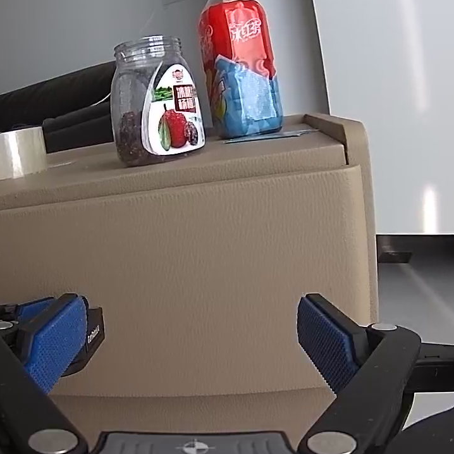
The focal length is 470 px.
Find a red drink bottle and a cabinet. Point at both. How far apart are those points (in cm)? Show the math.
Red drink bottle: at (241, 59), depth ≈ 53.2 cm
Cabinet: at (190, 227), depth ≈ 33.0 cm
Gap in the image plane ≈ 19.0 cm
Depth gap = 53.2 − 33.0 = 20.2 cm
Distance = √(gap in the image plane² + depth gap²) = √(19.0² + 20.2²) = 27.7 cm
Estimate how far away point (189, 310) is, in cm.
34.1
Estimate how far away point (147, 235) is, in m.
0.34
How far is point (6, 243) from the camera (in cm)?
35.8
